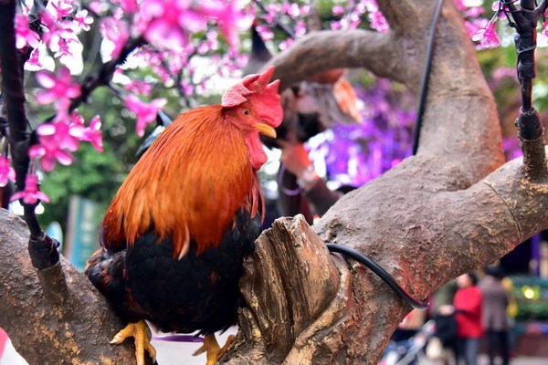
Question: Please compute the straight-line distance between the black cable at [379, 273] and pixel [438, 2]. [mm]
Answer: 582 mm

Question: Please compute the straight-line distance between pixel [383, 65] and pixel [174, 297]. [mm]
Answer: 739 mm

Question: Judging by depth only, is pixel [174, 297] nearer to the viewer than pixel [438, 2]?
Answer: yes

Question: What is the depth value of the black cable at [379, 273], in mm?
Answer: 1058 mm

